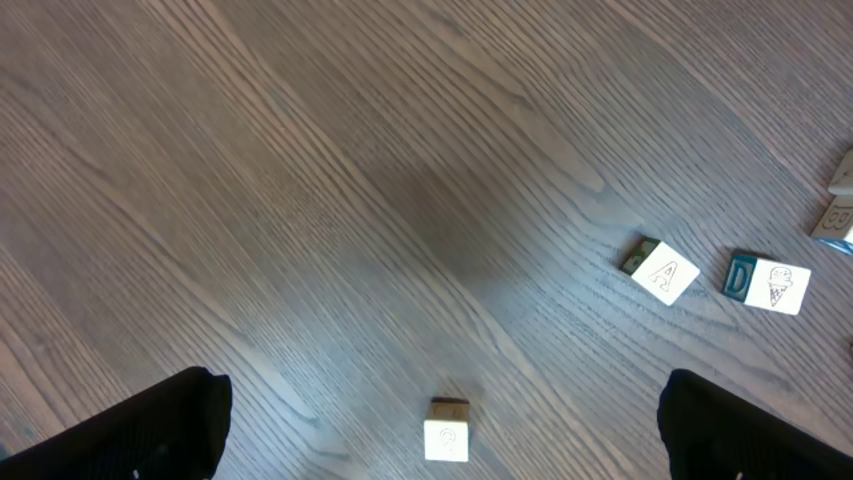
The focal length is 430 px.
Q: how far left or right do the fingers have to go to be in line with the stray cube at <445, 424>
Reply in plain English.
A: Just about 1.3 centimeters right.
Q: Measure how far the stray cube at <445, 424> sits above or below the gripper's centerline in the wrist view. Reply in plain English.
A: 17.5 centimeters down in the tool frame.
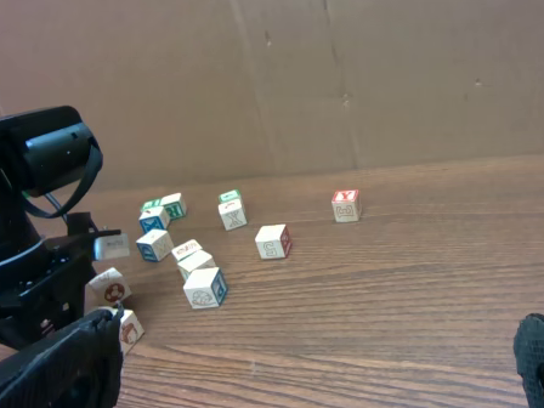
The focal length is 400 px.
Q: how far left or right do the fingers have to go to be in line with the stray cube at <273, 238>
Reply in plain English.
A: Just about 6.4 centimeters left.
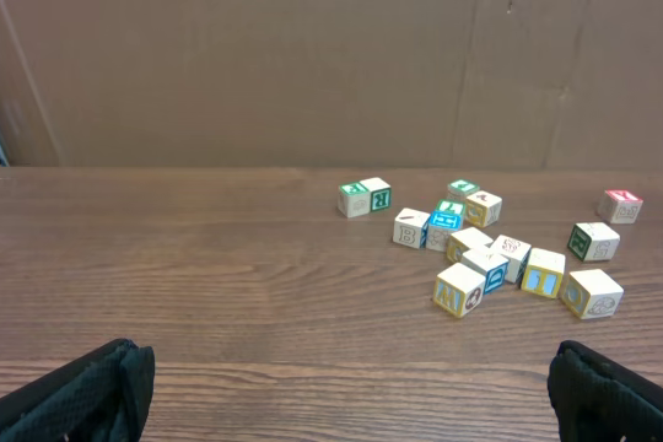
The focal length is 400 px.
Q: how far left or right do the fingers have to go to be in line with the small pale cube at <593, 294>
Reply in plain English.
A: Just about 20.9 centimeters right.
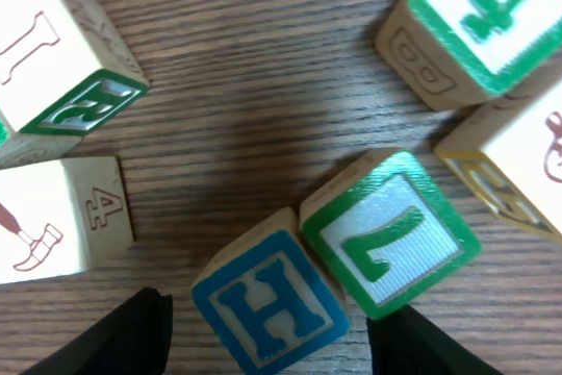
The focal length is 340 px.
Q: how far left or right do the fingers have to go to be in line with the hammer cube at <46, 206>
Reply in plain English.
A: Just about 5.5 centimeters left.
